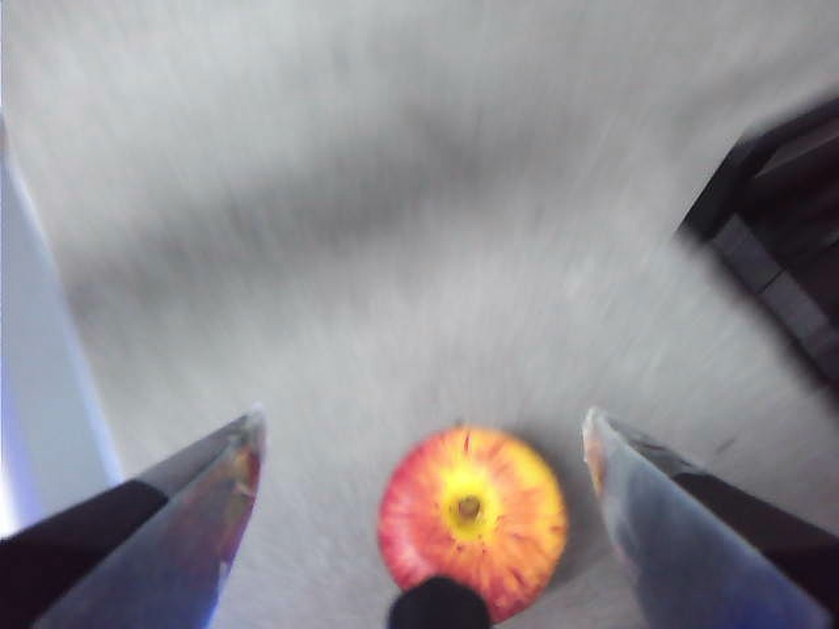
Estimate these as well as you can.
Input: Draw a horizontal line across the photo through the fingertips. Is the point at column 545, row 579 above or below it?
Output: In the photo, the point at column 545, row 579 is below the fingertips.
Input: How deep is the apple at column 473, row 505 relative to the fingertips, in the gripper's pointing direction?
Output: About 5.1 cm along the axis.
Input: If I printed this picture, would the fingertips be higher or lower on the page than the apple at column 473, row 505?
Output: In the picture, the fingertips appear higher than the apple at column 473, row 505.
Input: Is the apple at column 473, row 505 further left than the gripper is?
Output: no
